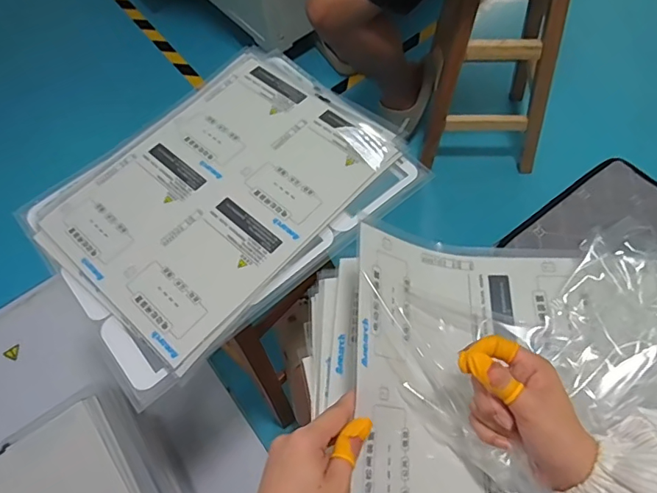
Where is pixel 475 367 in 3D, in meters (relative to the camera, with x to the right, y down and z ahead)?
(0.114, 0.093, 0.380)

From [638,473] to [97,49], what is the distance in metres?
2.776

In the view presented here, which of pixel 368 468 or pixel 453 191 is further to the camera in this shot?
pixel 453 191

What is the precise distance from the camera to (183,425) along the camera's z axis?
3.726ft

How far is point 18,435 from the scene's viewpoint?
2.887 ft

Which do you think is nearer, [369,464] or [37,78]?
[369,464]

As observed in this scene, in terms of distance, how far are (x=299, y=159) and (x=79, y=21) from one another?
231.6 cm

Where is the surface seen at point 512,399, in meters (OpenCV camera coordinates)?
(0.138, 0.115, 0.369)

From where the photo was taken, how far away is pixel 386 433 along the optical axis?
419mm

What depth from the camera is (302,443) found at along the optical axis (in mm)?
346

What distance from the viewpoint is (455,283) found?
506mm

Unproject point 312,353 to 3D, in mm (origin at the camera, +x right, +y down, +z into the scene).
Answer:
(-17, 111, 514)

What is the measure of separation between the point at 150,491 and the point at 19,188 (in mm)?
1897

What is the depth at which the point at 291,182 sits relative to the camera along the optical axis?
2.040 feet

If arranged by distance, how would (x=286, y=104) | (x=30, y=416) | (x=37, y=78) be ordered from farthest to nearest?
(x=37, y=78)
(x=30, y=416)
(x=286, y=104)

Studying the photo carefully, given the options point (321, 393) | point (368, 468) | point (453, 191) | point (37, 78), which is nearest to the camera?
point (368, 468)

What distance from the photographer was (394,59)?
3.511 ft

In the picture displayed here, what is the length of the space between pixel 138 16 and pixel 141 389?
180.2 cm

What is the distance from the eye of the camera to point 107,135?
8.443ft

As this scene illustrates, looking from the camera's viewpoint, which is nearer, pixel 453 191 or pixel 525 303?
pixel 525 303

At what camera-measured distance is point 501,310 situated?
19.44 inches

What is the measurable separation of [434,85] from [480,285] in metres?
0.908

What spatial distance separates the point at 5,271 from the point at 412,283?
217.1cm
